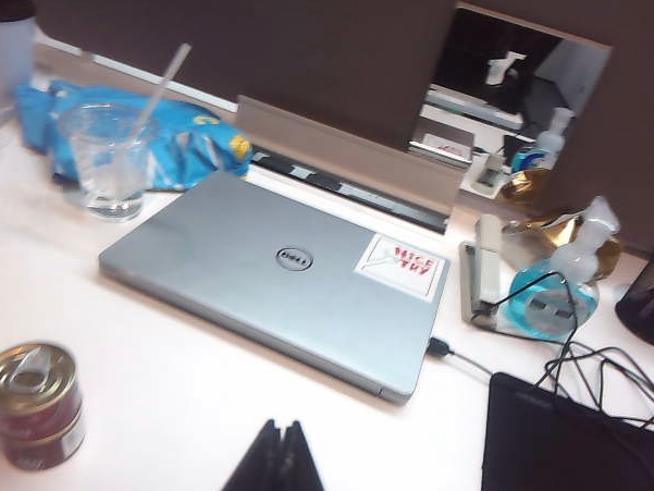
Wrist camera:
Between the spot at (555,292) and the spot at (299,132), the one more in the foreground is the spot at (555,292).
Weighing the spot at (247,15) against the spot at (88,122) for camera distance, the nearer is the spot at (88,122).
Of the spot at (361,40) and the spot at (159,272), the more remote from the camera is the spot at (361,40).
